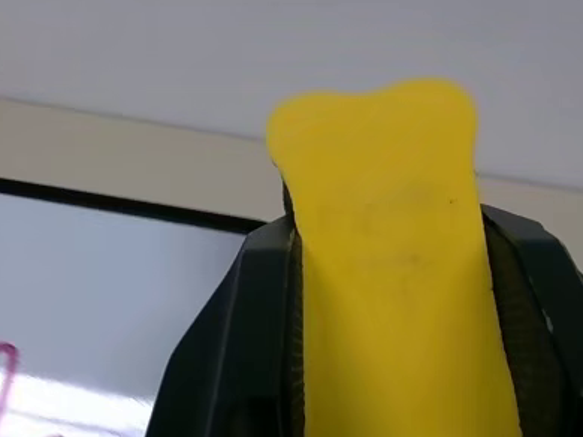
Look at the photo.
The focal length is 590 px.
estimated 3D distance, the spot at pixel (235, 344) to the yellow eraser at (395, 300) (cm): 3
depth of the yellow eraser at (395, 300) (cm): 9
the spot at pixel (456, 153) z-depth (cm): 10
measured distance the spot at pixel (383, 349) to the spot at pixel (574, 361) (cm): 3
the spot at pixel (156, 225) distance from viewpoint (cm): 16
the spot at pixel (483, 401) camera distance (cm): 8
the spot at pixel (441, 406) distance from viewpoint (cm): 8
